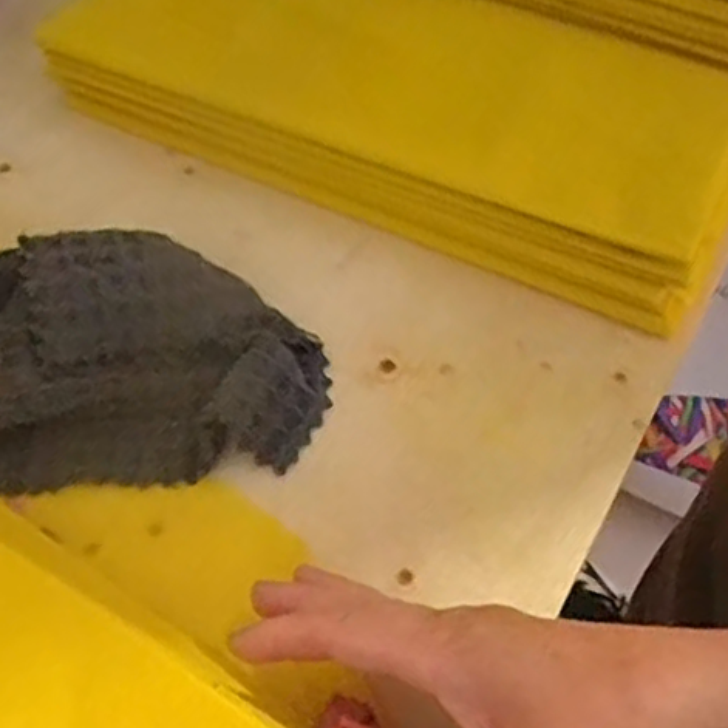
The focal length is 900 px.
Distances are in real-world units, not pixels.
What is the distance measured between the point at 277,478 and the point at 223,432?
0.033 metres

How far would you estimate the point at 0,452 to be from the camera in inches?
15.90

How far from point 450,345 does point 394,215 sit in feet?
0.254

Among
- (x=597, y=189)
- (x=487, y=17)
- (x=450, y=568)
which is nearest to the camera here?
(x=450, y=568)

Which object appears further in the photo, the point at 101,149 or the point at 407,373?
the point at 101,149

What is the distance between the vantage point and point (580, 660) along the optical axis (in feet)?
0.862

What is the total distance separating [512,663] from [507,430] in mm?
156

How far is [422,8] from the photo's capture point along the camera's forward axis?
18.70 inches

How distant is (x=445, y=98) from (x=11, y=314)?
23.2cm

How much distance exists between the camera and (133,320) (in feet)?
1.362

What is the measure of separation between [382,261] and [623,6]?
0.175 metres

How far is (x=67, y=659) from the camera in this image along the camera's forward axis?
1.019 feet

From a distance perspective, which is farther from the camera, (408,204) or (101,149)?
(101,149)

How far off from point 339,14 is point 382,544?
28.4 centimetres

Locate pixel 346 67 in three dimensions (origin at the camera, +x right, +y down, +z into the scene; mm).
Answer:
(-9, -155, 468)

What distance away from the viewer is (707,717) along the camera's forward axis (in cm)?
24.7

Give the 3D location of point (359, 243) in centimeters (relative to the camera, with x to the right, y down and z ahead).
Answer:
(-0.2, -6.2, 46.3)

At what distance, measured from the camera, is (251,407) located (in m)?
0.395

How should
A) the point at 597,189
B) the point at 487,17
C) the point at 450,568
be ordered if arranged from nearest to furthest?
the point at 450,568
the point at 597,189
the point at 487,17

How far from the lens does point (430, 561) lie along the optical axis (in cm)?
37.9

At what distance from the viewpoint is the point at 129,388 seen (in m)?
0.409

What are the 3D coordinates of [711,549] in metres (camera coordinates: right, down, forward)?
(0.148, 0.079, 0.385)
